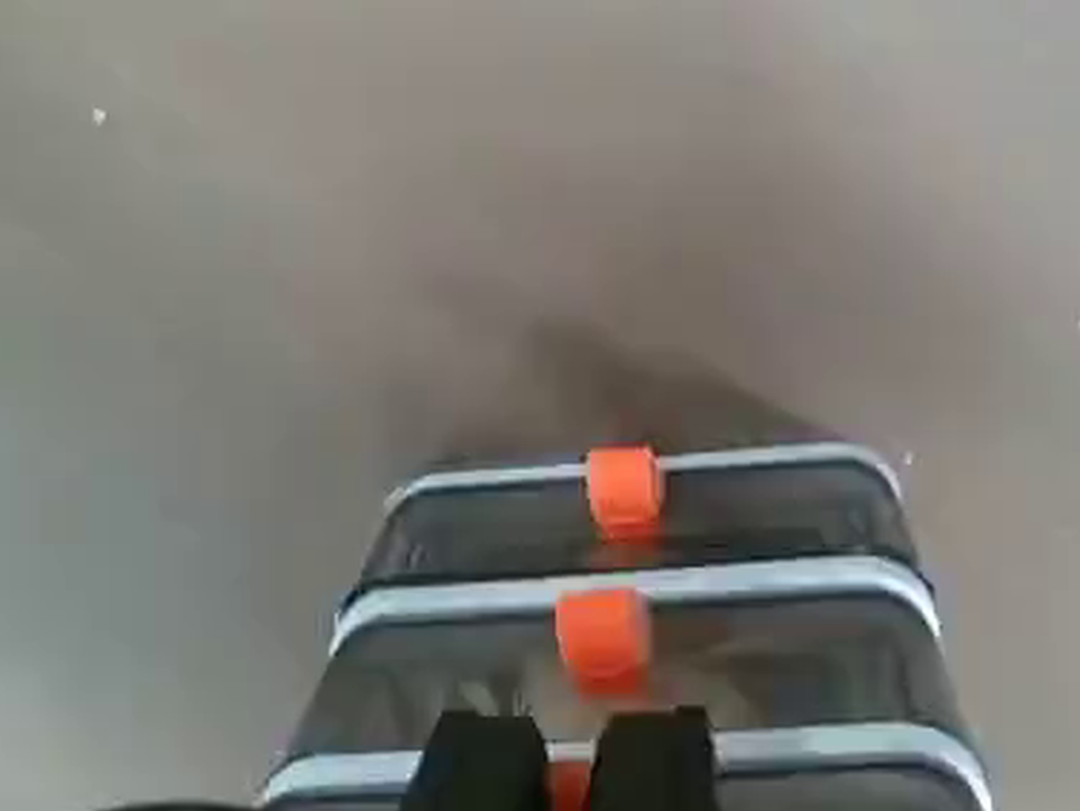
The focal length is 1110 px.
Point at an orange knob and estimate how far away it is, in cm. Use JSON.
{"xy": [603, 631], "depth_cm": 20.5}
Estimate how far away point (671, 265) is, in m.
0.254
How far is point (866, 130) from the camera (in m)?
0.238
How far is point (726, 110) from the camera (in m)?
0.237
